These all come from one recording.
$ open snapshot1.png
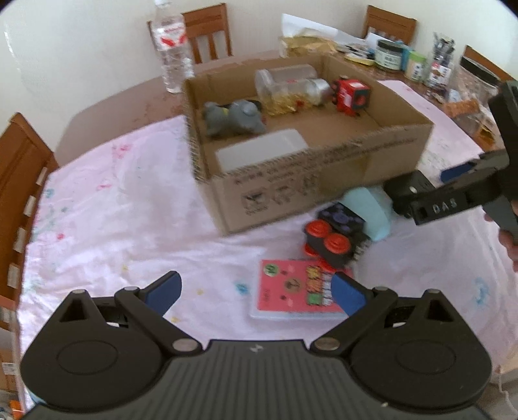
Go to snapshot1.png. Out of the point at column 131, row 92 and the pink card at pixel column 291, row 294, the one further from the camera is the point at column 131, row 92.
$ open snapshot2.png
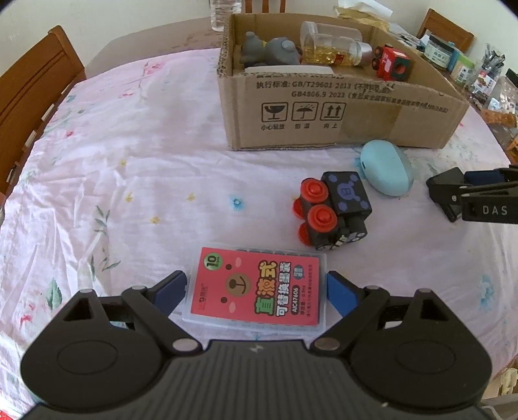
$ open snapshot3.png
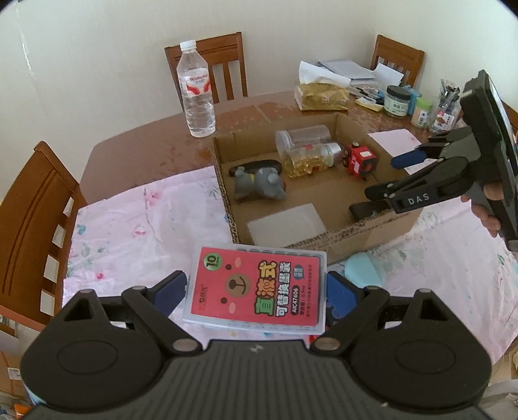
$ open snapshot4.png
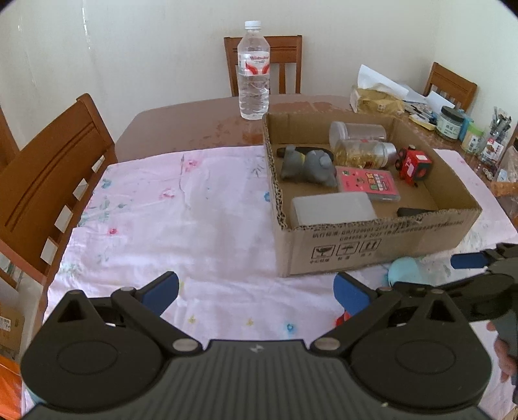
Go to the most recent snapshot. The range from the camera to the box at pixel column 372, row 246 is 8 inches.
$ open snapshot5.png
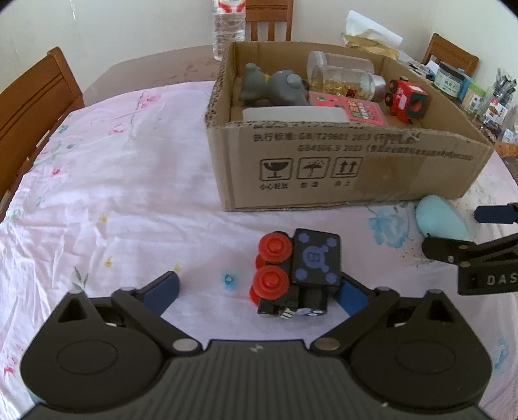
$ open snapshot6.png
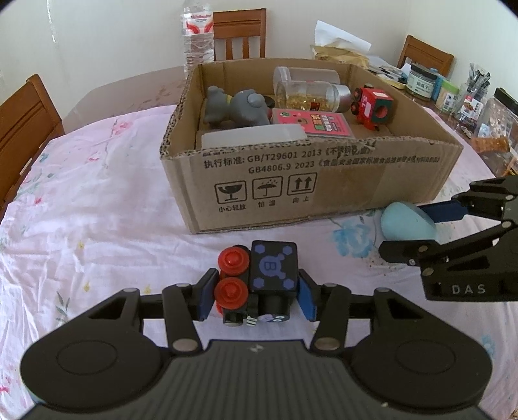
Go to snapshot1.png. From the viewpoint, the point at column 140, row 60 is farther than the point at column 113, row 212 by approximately 26 inches.
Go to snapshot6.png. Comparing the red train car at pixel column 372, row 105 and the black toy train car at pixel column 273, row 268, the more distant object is the red train car.
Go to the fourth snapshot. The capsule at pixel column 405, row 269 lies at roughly 8 inches from the camera.
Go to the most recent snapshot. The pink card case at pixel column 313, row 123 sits 9 inches from the camera.
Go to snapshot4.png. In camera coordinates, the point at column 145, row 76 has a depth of 40 inches.
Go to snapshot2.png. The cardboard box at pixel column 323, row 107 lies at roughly 7 inches from the camera.
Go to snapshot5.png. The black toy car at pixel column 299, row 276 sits 5 inches from the camera.
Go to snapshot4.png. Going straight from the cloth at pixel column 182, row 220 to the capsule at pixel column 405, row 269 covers 10 inches.
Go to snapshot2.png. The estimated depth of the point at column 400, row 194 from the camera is 7 inches.
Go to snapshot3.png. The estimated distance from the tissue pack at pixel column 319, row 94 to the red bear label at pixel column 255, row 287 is 21 inches.
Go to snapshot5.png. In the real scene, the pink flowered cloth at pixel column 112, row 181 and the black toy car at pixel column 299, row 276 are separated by 7 inches, point to point.
